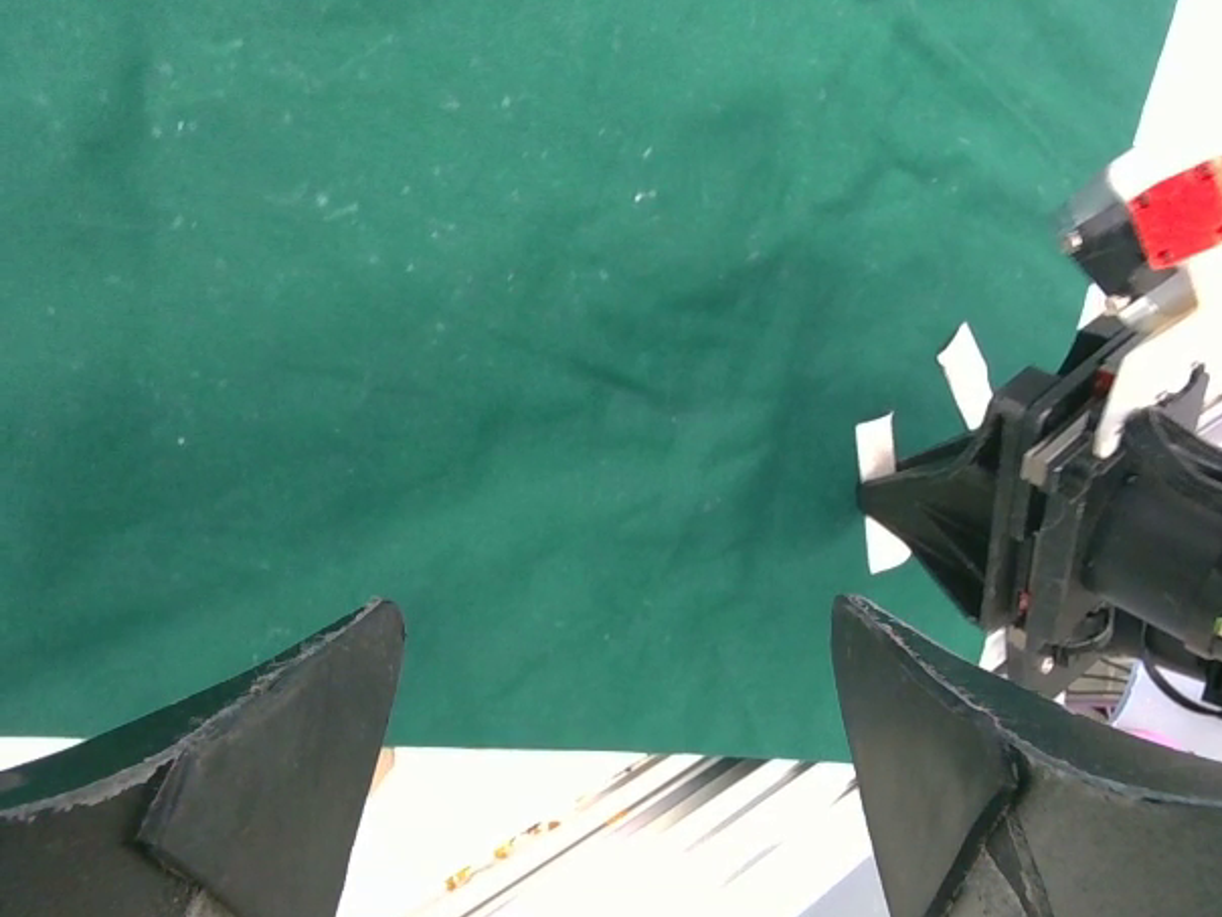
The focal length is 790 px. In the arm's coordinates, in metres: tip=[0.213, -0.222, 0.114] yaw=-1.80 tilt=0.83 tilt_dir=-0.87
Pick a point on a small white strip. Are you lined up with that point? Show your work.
Small white strip: pixel (875, 436)
Going straight down, the gripper lands at: (437, 501)
Offset right in the picture ≈ 0.190 m
Offset up in the picture ≈ 0.004 m
Picture right, in the arm's axes = (cos(yaw), sin(yaw)) = (cos(-1.80), sin(-1.80)) = (-0.227, -0.974)
Picture up, in the arm's axes = (-sin(yaw), cos(yaw)) = (0.974, -0.227)
Move = offset right × picture right + offset up × picture up = 0.190 × (-0.227, -0.974) + 0.004 × (0.974, -0.227) = (-0.039, -0.186) m
Target = tip + move = (0.213, -0.222) + (-0.039, -0.186) = (0.174, -0.408) m
Length of the move = √((-0.039)² + (-0.186)²) = 0.190 m
Lined up (within 0.02 m)? 0.190 ≥ 0.02, so no
